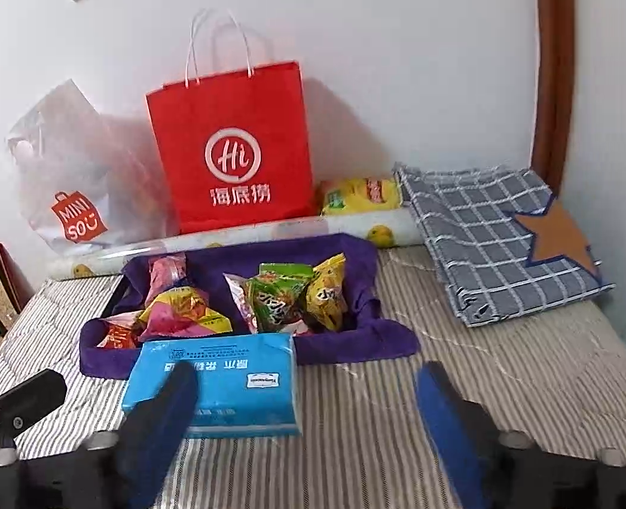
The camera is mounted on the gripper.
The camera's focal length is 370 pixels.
So how far away from us is the blue tissue pack located at (225, 369) in this picture? Tell me briefly. Roughly 0.300 metres.
Which object has the greater depth, point (368, 241) or the purple cloth-lined tray located at (362, 340)? Tell me briefly. That's point (368, 241).
How far is point (323, 205) from where the picture was taken? Tell me briefly. Somewhere near 0.600 metres.
How far into the scene is point (250, 124), counting from the camera? Tell me briefly. 0.495 metres or so.
Guess how far point (175, 490) is from the lens. Tell me briefly. Roughly 0.253 metres.
